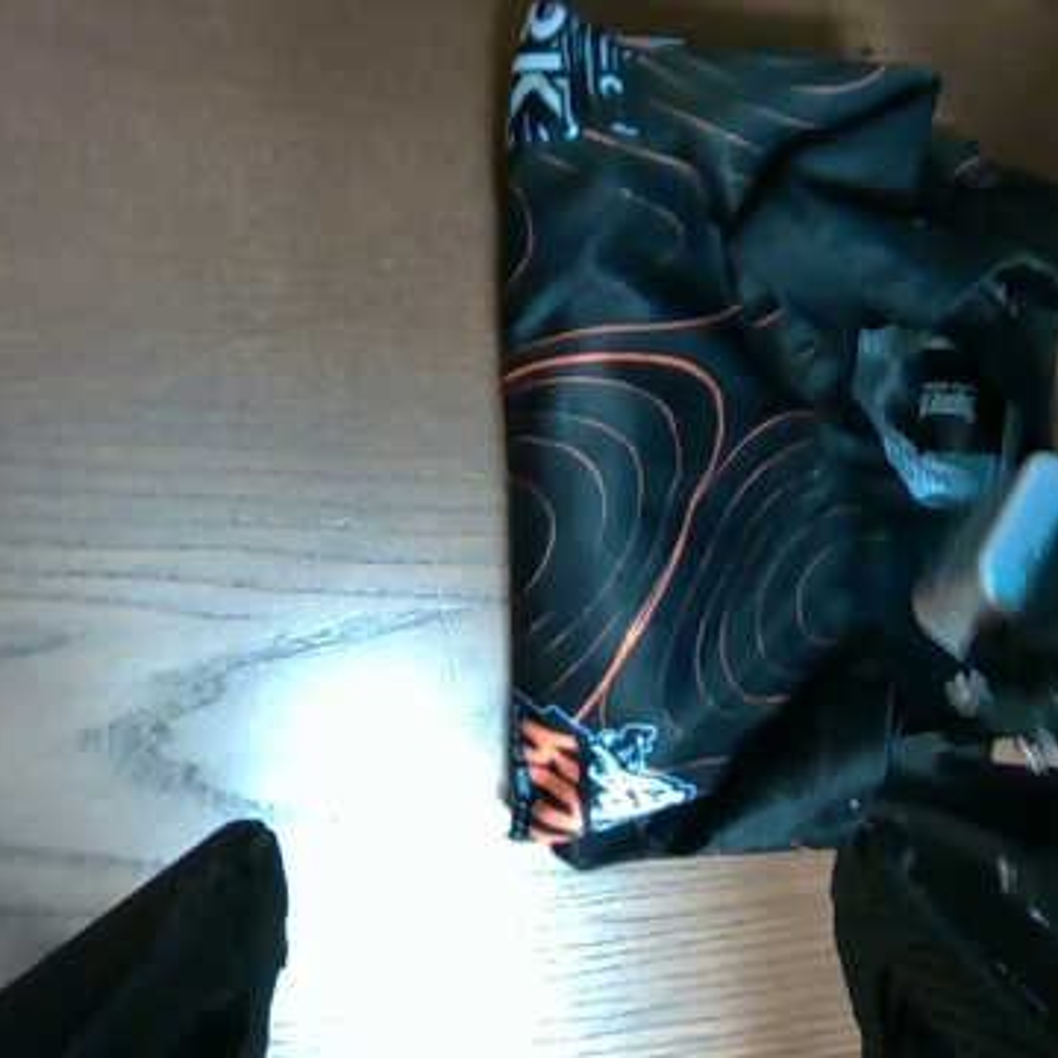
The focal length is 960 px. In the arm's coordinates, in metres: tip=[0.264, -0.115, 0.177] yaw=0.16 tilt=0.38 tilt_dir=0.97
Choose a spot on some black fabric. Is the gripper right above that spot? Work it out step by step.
Black fabric: at (753, 218)
Spot straight below the gripper: (384, 531)
Offset right in the picture ~ 0.098 m
Offset up in the picture ~ 0.086 m
Picture right, in the arm's axes = (cos(yaw), sin(yaw)) = (cos(0.16), sin(0.16)) = (0.987, 0.159)
Picture up, in the arm's axes = (-sin(yaw), cos(yaw)) = (-0.159, 0.987)
Move = offset right * picture right + offset up * picture up = 0.098 * (0.987, 0.159) + 0.086 * (-0.159, 0.987) = (0.083, 0.100) m
New position = tip + move = (0.264, -0.115) + (0.083, 0.100) = (0.347, -0.015) m
Distance to move = sqrt(0.083**2 + 0.100**2) = 0.130 m
Lined up (within 0.02 m)? 0.130 >= 0.02, so no
